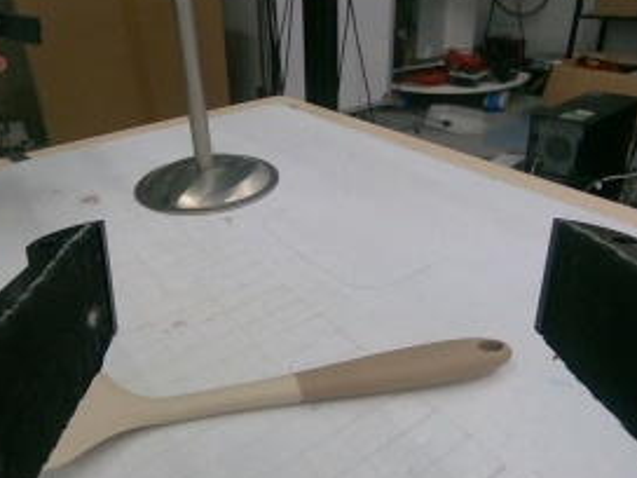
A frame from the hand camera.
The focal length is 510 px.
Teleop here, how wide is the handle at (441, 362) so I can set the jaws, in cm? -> 2.0
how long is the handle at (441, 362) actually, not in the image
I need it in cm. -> 11.2
